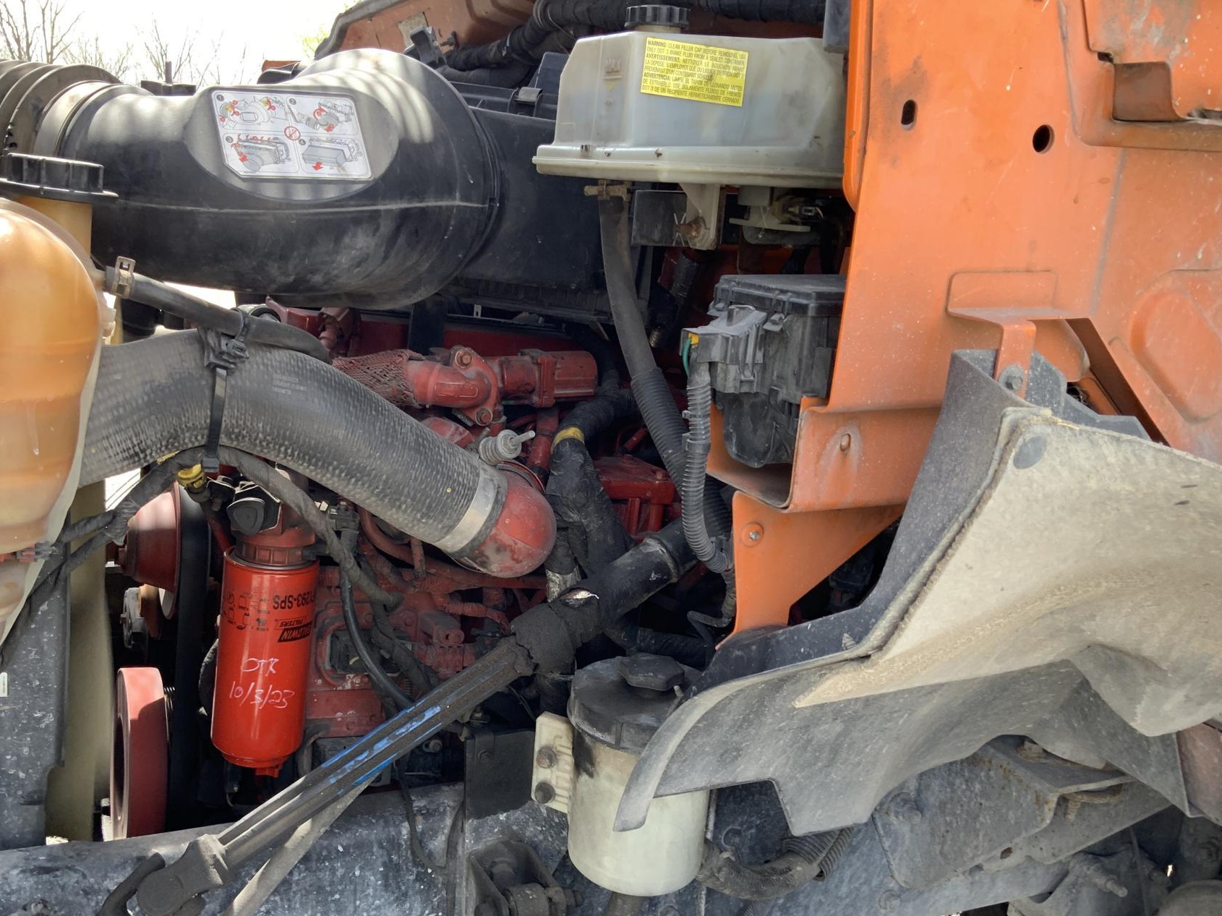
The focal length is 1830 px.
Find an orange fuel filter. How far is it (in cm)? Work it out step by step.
Location: (265, 646)
Opposite edges: (253, 768), (279, 510)
Span in pixels = √((279 − 253)² + (768 − 510)²) = 259 px
Real span ≈ 21.4 cm
Distance = focal length × real span / span in pixels = 1830 × 21.4 / 259 = 151.2 cm
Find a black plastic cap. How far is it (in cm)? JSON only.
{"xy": [50, 178], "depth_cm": 130.0}
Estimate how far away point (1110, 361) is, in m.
1.300
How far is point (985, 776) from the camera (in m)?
1.550
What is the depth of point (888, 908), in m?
1.628
